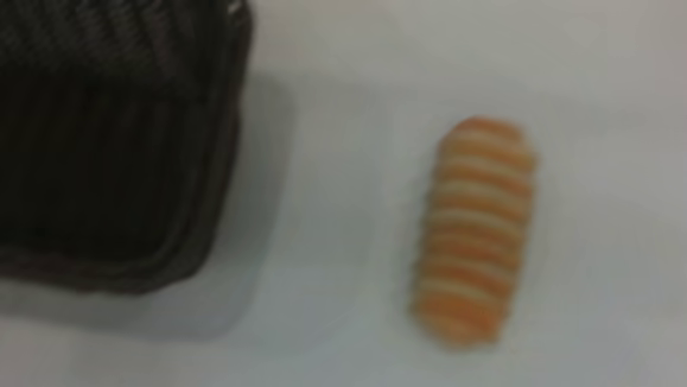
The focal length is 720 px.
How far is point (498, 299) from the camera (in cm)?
40.2
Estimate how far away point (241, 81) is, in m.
0.411
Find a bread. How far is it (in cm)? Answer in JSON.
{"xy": [474, 229], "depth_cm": 40.8}
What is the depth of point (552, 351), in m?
0.423
